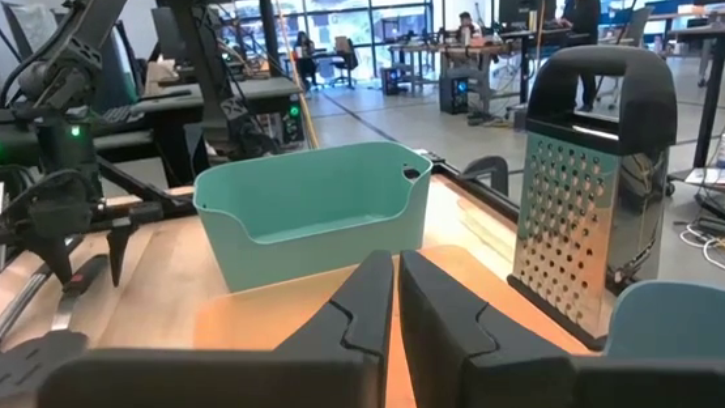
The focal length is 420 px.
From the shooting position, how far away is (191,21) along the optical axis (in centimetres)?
62.7

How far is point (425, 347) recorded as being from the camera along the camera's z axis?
0.256 feet

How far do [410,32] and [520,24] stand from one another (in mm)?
1732

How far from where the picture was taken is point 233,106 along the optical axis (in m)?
0.69

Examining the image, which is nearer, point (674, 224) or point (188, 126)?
point (188, 126)

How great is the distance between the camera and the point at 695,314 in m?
0.27

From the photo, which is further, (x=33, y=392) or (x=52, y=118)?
(x=52, y=118)

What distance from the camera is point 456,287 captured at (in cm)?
8.2

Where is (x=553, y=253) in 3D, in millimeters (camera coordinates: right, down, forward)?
(180, 46, 400)

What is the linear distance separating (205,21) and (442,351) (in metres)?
0.69

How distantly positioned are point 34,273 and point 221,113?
34.1 cm

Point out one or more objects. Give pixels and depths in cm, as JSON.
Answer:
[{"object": "dark box grater", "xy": [592, 181], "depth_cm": 33.9}]

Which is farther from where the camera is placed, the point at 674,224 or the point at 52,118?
the point at 674,224

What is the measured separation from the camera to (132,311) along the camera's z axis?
48.2 centimetres

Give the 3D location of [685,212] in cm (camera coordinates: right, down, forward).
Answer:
(174.7, 4.5, 227.6)

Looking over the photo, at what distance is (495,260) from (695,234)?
211.2cm

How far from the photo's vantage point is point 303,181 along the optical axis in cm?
62.7

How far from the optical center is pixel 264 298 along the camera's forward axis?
1.567 feet
